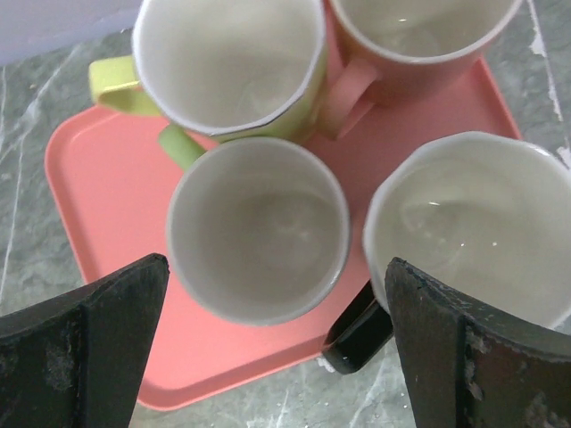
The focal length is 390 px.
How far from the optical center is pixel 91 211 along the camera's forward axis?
0.288 metres

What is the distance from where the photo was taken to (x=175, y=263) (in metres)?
0.171

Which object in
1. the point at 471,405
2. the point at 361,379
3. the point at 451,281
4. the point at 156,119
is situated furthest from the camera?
the point at 156,119

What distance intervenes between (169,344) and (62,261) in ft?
0.347

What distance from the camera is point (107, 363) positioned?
0.102m

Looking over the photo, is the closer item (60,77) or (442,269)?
(442,269)

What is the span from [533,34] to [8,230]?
0.406m

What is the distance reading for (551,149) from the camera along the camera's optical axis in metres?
0.245

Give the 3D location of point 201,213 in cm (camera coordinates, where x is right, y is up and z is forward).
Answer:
(-4.0, 0.0, 18.5)

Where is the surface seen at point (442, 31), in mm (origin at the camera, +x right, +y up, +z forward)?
(97, 113, 236)

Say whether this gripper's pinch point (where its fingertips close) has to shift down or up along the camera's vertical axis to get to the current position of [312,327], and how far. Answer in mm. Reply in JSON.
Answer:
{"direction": "down", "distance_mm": 59}

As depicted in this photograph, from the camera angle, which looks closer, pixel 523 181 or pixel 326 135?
pixel 523 181

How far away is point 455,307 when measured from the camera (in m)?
0.091

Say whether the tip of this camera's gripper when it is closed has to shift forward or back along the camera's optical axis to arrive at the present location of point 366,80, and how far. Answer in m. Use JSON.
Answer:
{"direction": "forward", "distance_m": 0.025}

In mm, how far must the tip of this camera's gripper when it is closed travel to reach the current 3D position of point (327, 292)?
28

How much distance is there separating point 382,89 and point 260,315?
12.8cm

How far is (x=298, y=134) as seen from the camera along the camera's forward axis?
0.616ft

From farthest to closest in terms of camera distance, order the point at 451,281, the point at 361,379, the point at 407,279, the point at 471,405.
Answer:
the point at 361,379 → the point at 451,281 → the point at 407,279 → the point at 471,405

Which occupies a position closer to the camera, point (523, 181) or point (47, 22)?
point (523, 181)

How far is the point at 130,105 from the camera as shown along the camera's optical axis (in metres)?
0.209

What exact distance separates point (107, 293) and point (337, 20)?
0.456 ft

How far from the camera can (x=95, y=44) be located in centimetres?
29.6

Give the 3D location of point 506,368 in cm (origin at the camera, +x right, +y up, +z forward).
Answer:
(3.8, -2.6, 6.4)

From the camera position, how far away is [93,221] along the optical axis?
11.32 inches

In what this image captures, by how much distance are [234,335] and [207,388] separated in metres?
0.041

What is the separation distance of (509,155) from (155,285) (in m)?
0.139

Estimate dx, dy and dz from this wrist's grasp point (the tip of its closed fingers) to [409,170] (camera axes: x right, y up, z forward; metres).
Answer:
(0.053, 0.035, 0.001)
